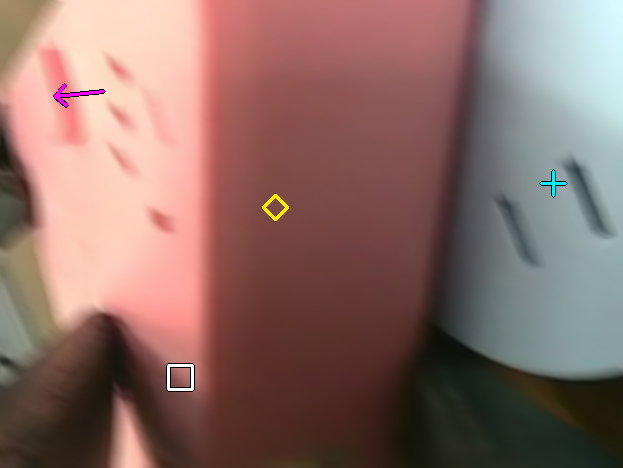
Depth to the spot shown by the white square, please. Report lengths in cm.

The depth is 11.6 centimetres.

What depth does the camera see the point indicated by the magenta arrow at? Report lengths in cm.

13.7 centimetres from the camera.

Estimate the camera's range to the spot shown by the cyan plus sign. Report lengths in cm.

The camera is 9.6 centimetres from the spot shown by the cyan plus sign.

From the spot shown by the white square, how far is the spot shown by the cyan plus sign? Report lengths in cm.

About 5.1 centimetres.

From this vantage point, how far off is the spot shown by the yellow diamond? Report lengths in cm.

About 9.9 centimetres from the camera.

